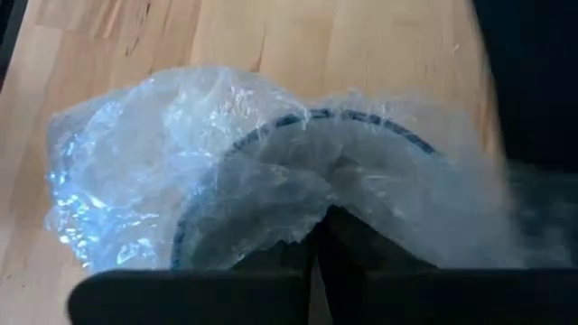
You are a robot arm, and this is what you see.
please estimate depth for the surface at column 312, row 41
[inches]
7.7 inches
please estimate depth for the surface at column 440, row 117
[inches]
8.0 inches
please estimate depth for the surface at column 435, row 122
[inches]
8.0 inches
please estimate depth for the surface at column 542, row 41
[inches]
8.4 inches
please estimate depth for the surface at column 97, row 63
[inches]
6.8 inches
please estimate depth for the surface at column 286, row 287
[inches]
1.3 inches
